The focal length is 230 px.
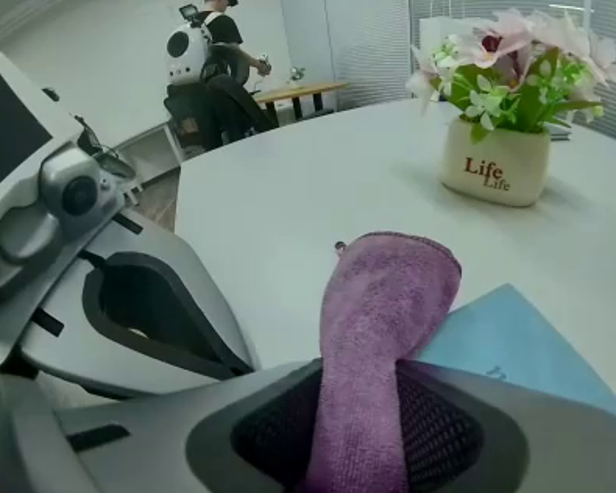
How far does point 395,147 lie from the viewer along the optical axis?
0.363 metres

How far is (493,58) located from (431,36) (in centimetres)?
80.0

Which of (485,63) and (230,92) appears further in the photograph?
(230,92)

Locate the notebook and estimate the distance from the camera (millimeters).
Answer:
(527, 351), 87 millimeters

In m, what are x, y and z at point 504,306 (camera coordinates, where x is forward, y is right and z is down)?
(0.112, 0.120, 0.038)

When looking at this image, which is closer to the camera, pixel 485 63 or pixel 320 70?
pixel 485 63

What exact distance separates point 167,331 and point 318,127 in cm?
55.6

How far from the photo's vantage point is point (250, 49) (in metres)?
2.657

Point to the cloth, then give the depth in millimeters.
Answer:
(379,326), 98 millimeters

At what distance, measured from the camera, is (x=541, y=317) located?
97 millimetres

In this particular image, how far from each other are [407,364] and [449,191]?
22.0 centimetres

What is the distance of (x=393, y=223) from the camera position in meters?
0.210

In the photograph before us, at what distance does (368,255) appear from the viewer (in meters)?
0.125

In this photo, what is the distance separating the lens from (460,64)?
0.134m

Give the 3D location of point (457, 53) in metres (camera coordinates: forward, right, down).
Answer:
(0.136, 0.115, -0.163)

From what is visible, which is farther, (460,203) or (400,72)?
(400,72)

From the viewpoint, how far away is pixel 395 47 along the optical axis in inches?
53.62

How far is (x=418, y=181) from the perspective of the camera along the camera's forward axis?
0.262 meters

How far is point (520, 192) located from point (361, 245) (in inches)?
7.61

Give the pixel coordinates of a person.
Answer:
(222,28)
